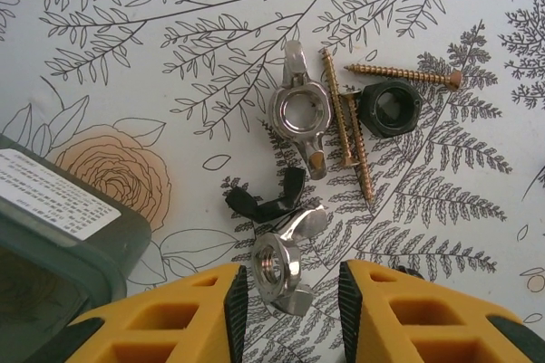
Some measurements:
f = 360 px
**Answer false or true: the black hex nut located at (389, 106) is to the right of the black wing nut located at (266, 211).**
true

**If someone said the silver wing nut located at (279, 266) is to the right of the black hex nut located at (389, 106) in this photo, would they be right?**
no

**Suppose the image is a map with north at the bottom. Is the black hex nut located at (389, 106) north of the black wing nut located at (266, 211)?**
no

